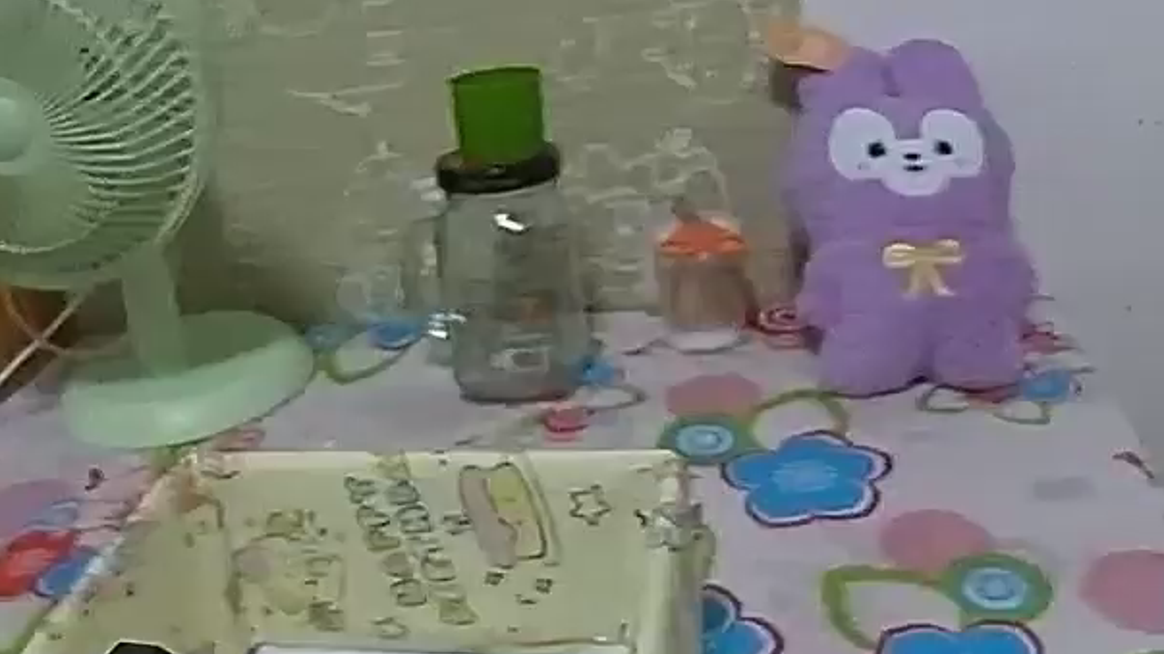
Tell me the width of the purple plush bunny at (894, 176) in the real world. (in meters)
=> Maybe 0.121 m.
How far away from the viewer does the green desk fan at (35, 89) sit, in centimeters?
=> Roughly 52.8 cm.
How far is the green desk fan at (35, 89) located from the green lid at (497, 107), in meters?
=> My estimate is 0.250 m.
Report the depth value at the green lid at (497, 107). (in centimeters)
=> It's 63.4 cm away.
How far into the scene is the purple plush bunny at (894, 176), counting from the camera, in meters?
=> It's roughly 0.669 m from the lens.
